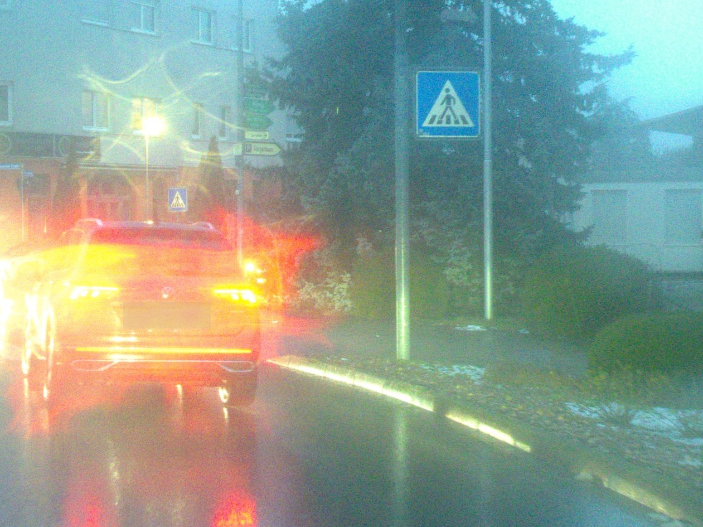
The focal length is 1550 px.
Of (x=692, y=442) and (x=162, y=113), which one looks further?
(x=162, y=113)

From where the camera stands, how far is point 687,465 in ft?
33.3

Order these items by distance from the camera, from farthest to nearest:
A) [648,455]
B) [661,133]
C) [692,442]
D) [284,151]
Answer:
1. [661,133]
2. [284,151]
3. [692,442]
4. [648,455]

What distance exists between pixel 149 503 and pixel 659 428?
4.19 metres

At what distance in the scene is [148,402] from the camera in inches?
491

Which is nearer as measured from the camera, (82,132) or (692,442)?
(692,442)

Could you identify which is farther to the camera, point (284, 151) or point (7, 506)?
point (284, 151)

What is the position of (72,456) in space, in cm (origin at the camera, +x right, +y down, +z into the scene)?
(-223, 154, 1242)

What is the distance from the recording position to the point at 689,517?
331 inches

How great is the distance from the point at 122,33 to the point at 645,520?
148 ft

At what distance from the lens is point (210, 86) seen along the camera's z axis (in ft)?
187

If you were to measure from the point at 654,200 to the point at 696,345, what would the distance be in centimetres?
3592

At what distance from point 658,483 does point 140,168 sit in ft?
146

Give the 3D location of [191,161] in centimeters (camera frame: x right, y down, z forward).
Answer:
(-513, -322, 4971)

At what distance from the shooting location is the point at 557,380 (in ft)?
51.2

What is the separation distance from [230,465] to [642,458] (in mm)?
3746

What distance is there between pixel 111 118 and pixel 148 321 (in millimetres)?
40294

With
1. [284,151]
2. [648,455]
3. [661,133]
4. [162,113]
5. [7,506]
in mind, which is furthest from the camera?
[162,113]

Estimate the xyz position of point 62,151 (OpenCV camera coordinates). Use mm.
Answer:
(-9112, -3506, 48880)

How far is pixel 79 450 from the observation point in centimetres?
1226

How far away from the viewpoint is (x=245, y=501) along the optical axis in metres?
12.7

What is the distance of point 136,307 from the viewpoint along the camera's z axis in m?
12.5

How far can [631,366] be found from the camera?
1461cm
